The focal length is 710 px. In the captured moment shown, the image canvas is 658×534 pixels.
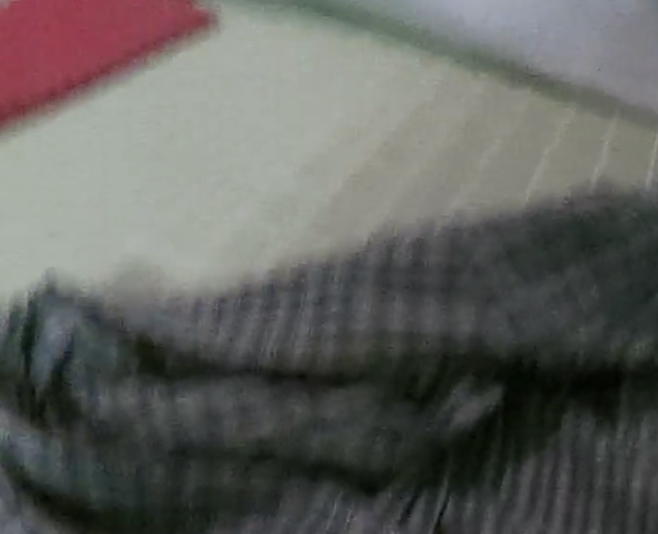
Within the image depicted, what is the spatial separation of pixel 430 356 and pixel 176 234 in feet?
0.584

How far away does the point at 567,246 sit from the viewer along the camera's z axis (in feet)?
1.125

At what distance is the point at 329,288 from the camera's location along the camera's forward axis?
0.318 m

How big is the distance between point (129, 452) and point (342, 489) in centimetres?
8.8

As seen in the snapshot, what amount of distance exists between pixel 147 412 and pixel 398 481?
0.106 m

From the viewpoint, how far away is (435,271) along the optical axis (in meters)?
0.326

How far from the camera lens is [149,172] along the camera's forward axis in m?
0.446

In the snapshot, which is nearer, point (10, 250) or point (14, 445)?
point (14, 445)

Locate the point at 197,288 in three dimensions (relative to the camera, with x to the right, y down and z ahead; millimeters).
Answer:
(-69, 10, 370)

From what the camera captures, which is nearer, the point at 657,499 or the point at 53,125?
the point at 657,499

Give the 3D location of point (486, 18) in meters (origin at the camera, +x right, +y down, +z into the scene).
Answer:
(0.119, -0.203, 0.538)

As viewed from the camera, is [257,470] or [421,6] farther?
[421,6]

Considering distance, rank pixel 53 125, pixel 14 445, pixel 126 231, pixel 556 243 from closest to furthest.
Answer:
pixel 14 445 < pixel 556 243 < pixel 126 231 < pixel 53 125

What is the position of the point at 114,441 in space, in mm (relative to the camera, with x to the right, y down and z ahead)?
(-87, 66, 270)

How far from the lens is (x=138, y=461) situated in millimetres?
269

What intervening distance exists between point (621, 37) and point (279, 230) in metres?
0.329

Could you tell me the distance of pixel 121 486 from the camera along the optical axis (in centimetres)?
26.6

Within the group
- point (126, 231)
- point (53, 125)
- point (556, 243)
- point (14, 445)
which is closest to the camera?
point (14, 445)

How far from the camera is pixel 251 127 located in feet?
1.587

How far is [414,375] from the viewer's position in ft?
0.967

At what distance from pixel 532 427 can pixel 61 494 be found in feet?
0.670

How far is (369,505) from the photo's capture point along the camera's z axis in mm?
273

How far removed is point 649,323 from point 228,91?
0.345m
